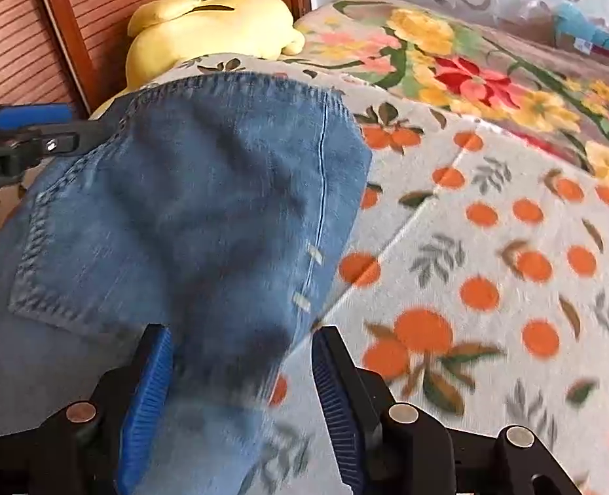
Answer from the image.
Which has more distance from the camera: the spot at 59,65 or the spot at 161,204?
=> The spot at 59,65 is deeper.
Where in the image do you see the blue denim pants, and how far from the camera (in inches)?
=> 193,208, 6.2 inches
